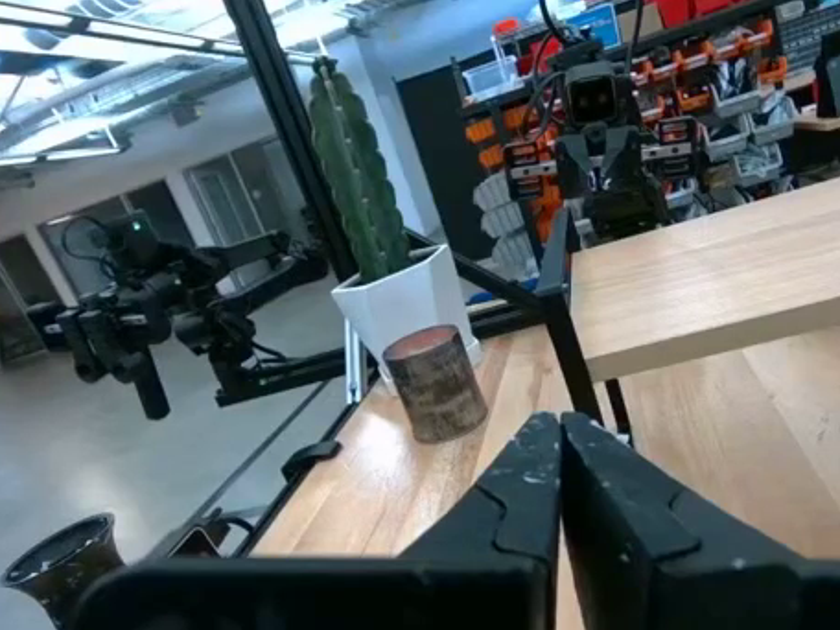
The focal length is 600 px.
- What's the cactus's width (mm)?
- 62 mm
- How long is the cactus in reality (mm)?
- 236 mm
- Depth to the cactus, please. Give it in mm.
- 627 mm
